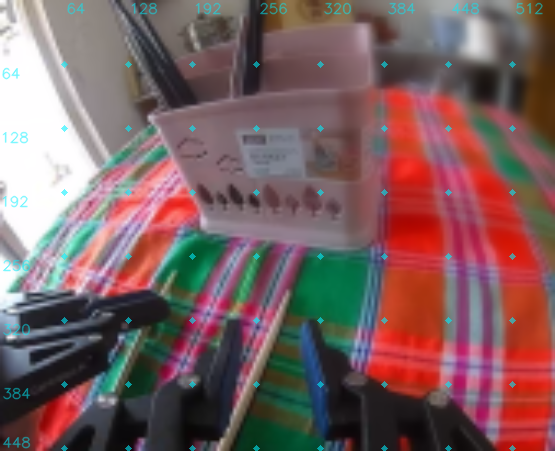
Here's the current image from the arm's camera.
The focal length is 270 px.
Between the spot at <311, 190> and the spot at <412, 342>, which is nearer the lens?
the spot at <412, 342>
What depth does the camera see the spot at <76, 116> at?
~38.8 inches
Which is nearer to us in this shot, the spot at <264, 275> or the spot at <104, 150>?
the spot at <264, 275>
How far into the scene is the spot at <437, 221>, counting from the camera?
~7.2 inches
